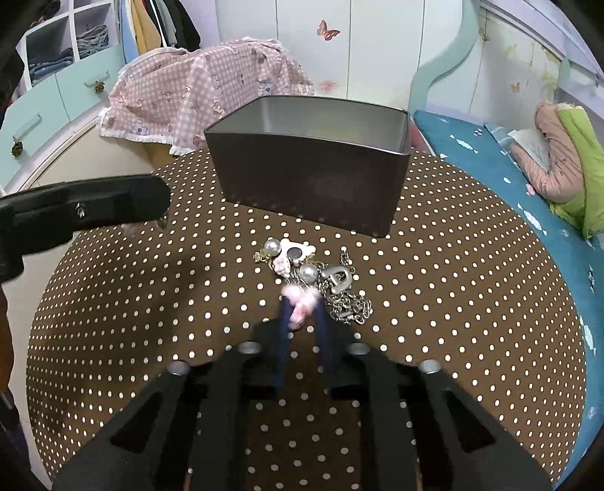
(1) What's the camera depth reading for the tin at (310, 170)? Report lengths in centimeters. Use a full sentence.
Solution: In this image, the depth of the tin at (310, 170) is roughly 14.1 cm.
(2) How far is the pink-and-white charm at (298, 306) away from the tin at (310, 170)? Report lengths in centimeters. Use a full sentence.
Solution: Measured point to point, the pink-and-white charm at (298, 306) and the tin at (310, 170) are 8.2 cm apart.
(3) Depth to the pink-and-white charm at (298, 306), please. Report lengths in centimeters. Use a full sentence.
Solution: Looking through the camera, the pink-and-white charm at (298, 306) is about 12.5 cm away.
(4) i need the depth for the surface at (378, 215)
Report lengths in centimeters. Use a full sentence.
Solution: The estimated depth of the surface at (378, 215) from the camera is 14.7 cm.
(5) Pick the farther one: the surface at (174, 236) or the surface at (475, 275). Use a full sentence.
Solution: Of the pair the surface at (174, 236) and the surface at (475, 275), the one farther out is the surface at (174, 236).
